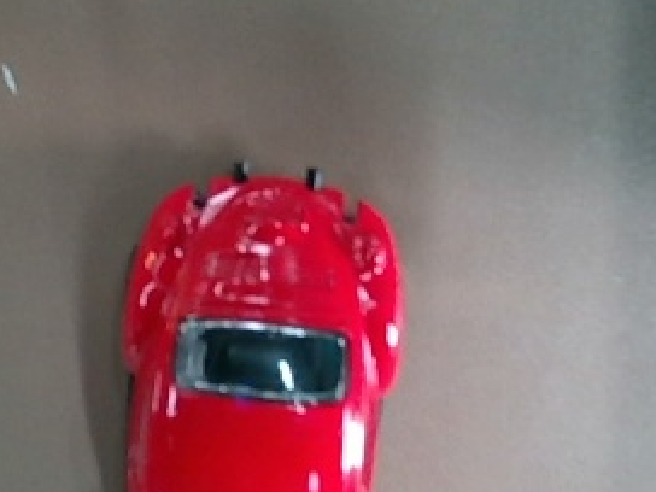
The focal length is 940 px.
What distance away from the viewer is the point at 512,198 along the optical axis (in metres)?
0.164

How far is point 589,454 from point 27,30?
12.9 cm

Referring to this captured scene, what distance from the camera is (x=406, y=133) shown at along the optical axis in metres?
0.159

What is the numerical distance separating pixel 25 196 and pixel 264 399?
2.24 inches

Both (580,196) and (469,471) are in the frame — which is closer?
(580,196)

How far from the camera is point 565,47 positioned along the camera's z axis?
0.155 m

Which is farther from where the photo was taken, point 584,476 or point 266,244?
point 584,476

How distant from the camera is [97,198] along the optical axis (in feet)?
0.527

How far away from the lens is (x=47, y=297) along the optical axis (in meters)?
0.167

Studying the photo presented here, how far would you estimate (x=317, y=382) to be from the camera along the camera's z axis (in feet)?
0.464

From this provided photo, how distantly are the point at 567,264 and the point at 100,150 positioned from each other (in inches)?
3.29

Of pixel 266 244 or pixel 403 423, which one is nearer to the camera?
pixel 266 244

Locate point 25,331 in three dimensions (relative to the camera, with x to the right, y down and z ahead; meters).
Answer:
(-0.057, 0.016, 0.169)

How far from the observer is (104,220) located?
162 millimetres

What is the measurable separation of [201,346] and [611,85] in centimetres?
7.8

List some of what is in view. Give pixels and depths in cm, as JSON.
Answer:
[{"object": "toy", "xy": [254, 449], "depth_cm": 14.4}]

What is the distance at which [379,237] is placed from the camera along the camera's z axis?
154 millimetres

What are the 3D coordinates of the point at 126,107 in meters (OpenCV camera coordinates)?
(-0.034, -0.023, 0.155)
